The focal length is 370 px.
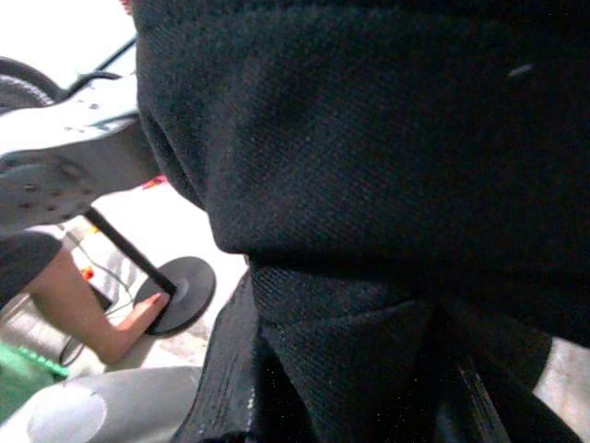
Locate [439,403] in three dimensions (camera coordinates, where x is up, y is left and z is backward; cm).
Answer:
(-2.9, -2.2, -5.8)

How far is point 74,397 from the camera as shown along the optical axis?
0.311 meters

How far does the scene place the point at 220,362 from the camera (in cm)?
6.4

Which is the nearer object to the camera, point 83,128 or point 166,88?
point 166,88

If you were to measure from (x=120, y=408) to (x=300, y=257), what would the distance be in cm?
35.2

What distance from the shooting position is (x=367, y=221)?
2.05 inches

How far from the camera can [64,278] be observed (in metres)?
0.851

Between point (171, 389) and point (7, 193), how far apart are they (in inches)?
10.52

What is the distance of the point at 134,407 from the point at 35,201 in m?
0.229

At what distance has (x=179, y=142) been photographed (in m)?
0.065

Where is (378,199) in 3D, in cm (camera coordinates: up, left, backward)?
(0.2, -1.2, -5.2)

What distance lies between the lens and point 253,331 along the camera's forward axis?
0.201ft

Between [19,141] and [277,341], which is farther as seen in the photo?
[19,141]

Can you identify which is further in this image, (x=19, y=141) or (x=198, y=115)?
(x=19, y=141)

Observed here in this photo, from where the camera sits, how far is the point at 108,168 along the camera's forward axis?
20.0 cm

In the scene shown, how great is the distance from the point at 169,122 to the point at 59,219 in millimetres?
185

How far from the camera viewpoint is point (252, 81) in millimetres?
53

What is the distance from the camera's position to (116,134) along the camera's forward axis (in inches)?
7.33

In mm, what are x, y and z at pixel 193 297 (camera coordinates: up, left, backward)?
(-228, 291, -1066)

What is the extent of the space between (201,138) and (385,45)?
0.032 meters
